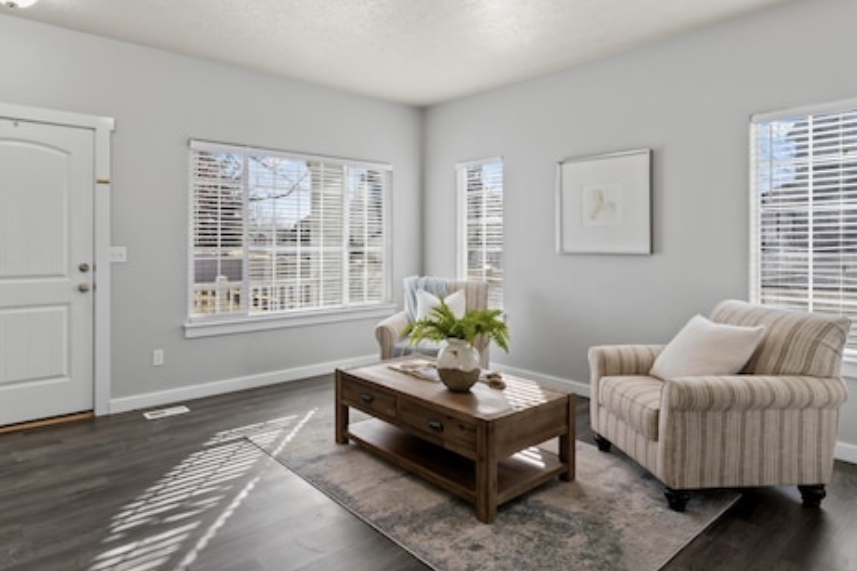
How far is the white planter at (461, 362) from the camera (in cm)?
282.6
